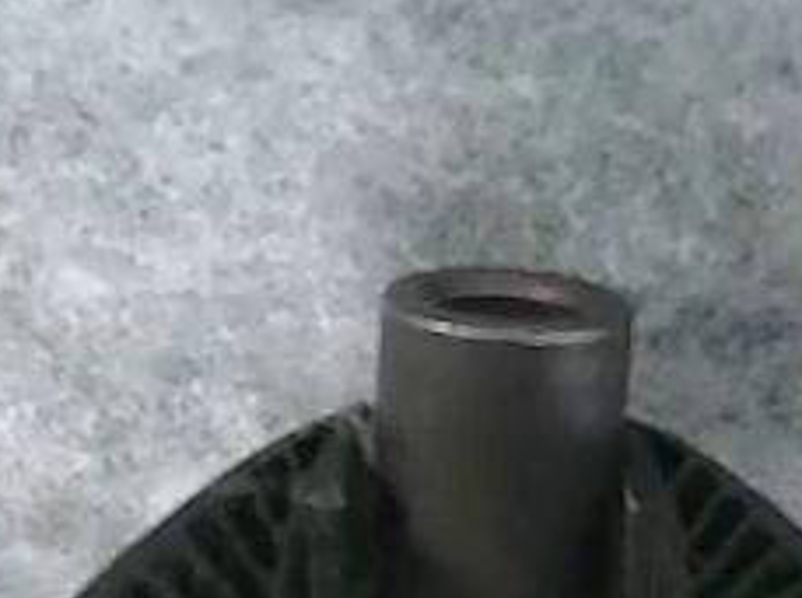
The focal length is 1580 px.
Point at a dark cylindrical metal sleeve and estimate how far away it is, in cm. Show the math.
Pixel: (499, 358)
Edge pixels: (400, 522), (599, 535)
Size in pixels = √((599 - 400)² + (535 - 522)²) = 199 px
Actual size ≈ 1.5 cm
Depth = focal length × actual size / size in pixels = 1580 × 1.5 / 199 = 11.9 cm
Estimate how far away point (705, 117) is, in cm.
12.7
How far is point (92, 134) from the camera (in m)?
0.130
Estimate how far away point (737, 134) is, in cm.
12.8
